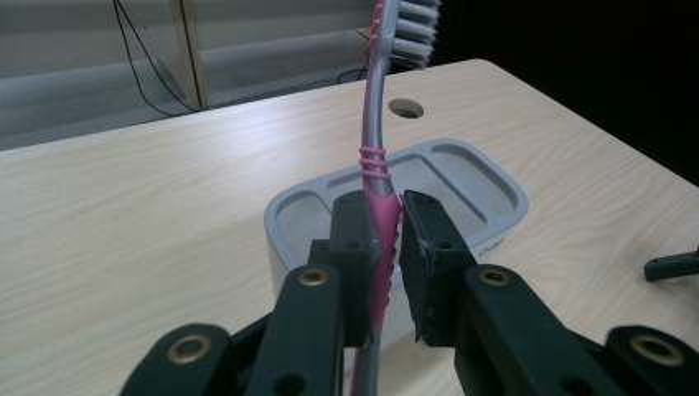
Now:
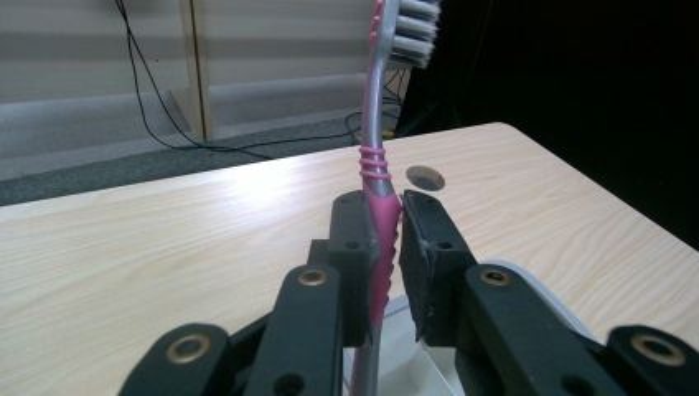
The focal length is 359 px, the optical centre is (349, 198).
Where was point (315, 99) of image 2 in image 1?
[306, 60]
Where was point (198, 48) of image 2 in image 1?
[185, 12]
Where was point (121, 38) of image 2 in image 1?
[109, 7]
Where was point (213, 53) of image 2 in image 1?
[200, 16]
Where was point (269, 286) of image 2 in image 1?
[271, 195]
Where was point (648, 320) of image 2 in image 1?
[597, 211]
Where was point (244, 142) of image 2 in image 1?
hidden
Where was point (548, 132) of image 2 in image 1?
[534, 74]
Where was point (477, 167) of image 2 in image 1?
[454, 97]
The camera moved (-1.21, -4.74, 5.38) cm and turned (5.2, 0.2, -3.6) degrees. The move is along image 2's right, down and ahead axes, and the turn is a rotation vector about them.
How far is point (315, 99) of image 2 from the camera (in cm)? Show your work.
Same point in image 1: (306, 60)
Lens distortion: small
With the camera's turn undone = (306, 60) rotated by (-5.2, -0.2, 3.6) degrees = (314, 94)
Parallax in y = 94 − 99 = -5 px, too small to triangulate
Depth ≈ 181.3 cm
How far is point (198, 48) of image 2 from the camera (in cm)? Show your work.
Same point in image 1: (185, 12)
Lens distortion: small
With the camera's turn undone = (185, 12) rotated by (-5.2, -0.2, 3.6) degrees = (201, 42)
Parallax in y = 42 − 48 = -6 px, too small to triangulate
Depth ≈ 125.0 cm
